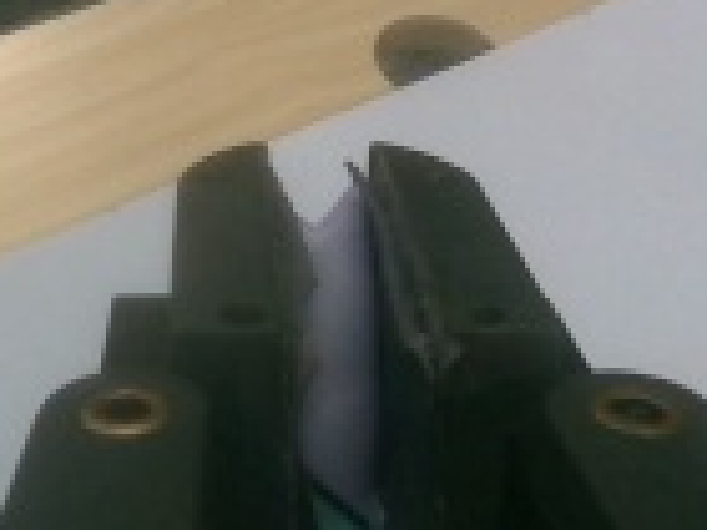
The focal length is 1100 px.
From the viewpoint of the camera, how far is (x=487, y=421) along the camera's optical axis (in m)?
0.080

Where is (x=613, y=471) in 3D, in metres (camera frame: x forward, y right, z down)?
(0.068, 0.015, 0.012)

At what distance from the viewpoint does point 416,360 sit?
84mm

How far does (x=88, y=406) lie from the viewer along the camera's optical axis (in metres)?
0.072

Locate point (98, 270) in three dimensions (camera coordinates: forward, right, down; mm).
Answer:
(297, -71, 1)

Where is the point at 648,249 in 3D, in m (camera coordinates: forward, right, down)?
(0.343, 0.087, -0.005)

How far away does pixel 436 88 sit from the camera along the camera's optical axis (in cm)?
36.8

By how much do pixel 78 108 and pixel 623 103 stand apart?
0.605 ft

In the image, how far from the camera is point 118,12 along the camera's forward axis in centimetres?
39.2

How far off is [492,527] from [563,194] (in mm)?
275

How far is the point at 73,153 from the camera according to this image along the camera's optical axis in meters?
0.349

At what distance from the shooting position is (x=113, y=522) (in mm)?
61

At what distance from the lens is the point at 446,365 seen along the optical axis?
0.081 metres

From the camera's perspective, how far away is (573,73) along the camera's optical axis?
38.6 centimetres
